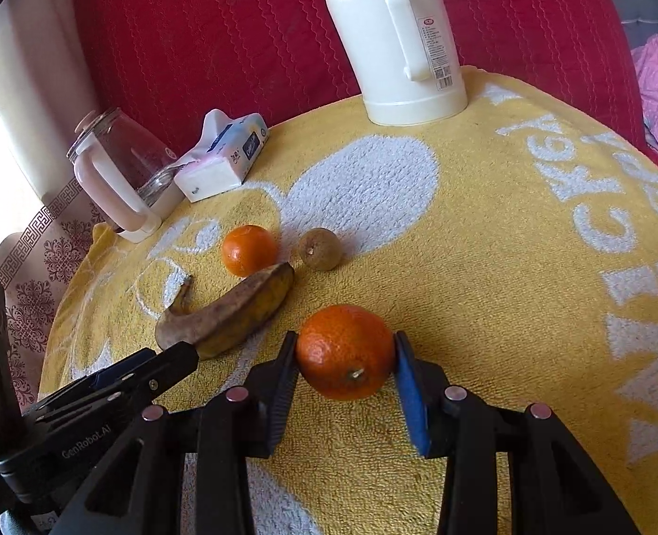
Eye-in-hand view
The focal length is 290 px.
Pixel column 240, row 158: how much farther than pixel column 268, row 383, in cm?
23.7
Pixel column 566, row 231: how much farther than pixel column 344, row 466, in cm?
2.3
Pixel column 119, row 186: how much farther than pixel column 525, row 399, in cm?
19.0
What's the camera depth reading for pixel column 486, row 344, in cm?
11.3
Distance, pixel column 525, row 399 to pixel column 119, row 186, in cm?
41.9
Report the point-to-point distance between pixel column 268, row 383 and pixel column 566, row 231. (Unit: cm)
17.1
